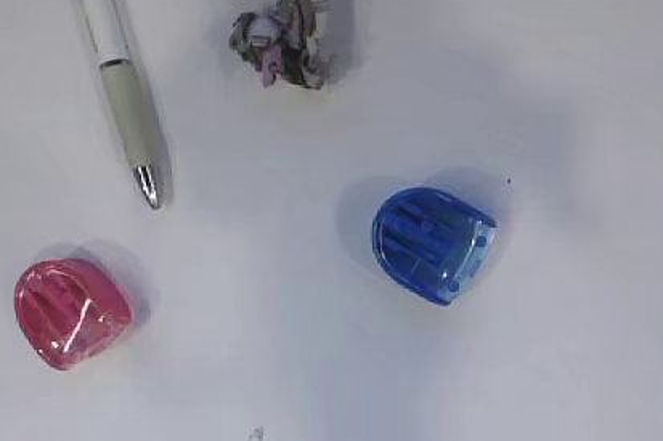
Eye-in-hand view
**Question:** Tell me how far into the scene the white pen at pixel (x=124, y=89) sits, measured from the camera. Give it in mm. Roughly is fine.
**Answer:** 293

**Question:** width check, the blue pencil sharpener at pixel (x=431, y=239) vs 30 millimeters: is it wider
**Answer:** Yes.

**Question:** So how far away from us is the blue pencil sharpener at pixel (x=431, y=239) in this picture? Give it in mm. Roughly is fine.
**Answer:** 276

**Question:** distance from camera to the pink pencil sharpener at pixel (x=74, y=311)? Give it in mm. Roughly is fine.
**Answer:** 302

